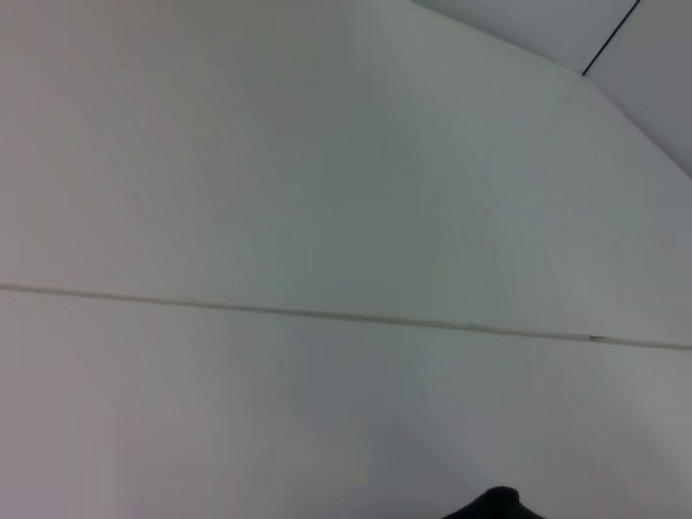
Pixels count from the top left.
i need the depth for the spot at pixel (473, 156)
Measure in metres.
0.559 m

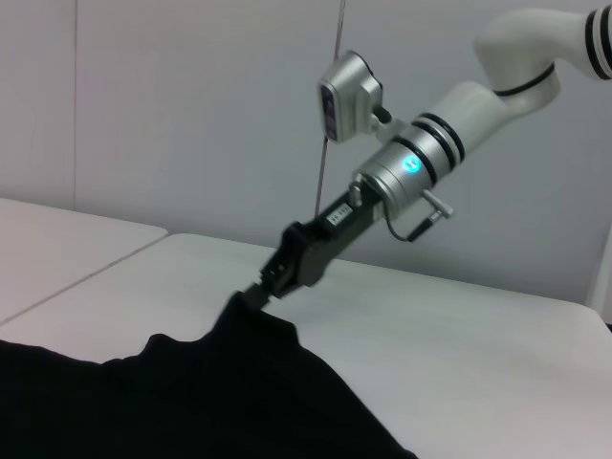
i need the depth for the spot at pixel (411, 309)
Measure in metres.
0.649 m

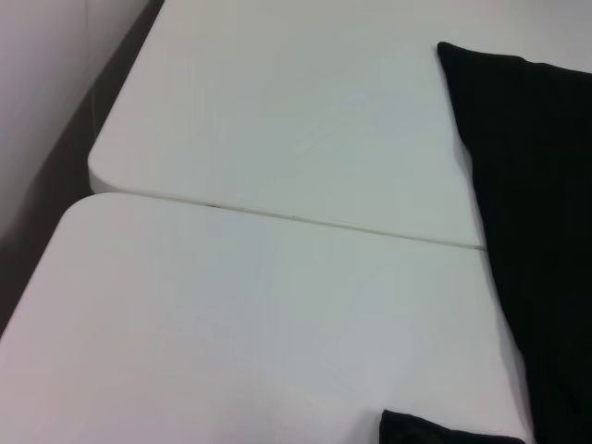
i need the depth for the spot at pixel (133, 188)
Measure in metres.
0.330 m

